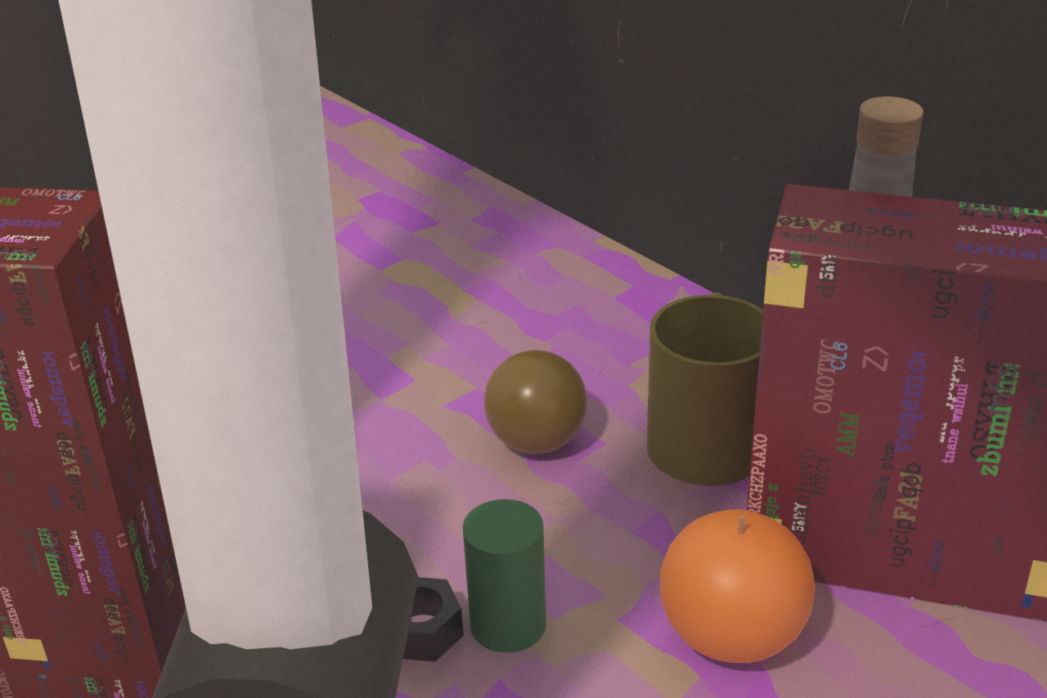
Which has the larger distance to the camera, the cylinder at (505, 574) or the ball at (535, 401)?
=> Of the cylinder at (505, 574) and the ball at (535, 401), the more remote from the camera is the ball.
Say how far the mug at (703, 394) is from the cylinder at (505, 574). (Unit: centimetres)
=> The estimated distance from the cylinder at (505, 574) to the mug at (703, 394) is 17 cm.
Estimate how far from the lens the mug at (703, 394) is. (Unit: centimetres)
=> The camera is separated from the mug at (703, 394) by 76 cm.
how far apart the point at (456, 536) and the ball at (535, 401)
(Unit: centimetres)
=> Between the point at (456, 536) and the ball at (535, 401), the distance is 9 cm.
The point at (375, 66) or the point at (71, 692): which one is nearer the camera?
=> Of the point at (375, 66) and the point at (71, 692), the shallower in depth is the point at (71, 692).
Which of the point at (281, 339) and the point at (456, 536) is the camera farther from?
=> Comparing the point at (456, 536) and the point at (281, 339), the more distant object is the point at (456, 536).
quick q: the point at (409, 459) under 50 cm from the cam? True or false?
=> false
